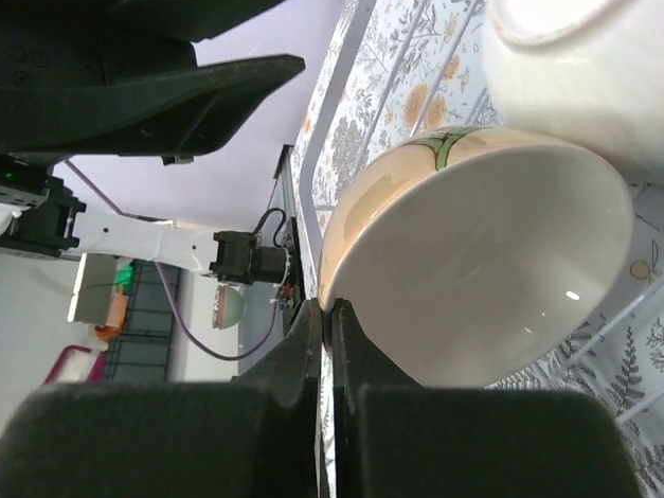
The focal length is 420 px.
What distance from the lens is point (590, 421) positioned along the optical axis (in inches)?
1.23

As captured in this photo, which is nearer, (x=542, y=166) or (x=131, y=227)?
(x=542, y=166)

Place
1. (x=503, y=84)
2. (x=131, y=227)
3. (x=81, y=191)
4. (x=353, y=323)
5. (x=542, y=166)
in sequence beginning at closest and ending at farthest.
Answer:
(x=353, y=323)
(x=542, y=166)
(x=503, y=84)
(x=131, y=227)
(x=81, y=191)

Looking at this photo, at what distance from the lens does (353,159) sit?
529 mm

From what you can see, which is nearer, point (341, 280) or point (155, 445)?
point (155, 445)

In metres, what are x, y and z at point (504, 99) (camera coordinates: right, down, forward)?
(0.071, -0.061, 0.170)

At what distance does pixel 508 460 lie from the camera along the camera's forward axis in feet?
0.10

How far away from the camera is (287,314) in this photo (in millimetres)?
713

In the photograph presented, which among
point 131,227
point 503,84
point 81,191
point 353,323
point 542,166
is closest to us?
point 353,323

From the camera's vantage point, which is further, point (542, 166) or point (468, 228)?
point (468, 228)

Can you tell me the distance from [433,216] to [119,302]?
2.81 meters

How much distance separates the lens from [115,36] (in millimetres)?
187

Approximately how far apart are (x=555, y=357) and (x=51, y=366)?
2.81 metres

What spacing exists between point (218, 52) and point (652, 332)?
0.77 metres

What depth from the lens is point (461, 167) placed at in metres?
0.12

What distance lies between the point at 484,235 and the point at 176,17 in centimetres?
16.1

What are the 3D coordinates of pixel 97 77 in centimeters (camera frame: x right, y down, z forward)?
(-10.4, -7.6, 18.4)

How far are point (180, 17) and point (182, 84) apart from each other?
0.116 ft

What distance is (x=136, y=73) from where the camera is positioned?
196mm

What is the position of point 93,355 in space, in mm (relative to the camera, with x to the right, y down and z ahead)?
(-1396, 624, 2416)

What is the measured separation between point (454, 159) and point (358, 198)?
0.108 feet

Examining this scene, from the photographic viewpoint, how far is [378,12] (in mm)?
519

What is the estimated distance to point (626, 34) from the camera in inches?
4.67
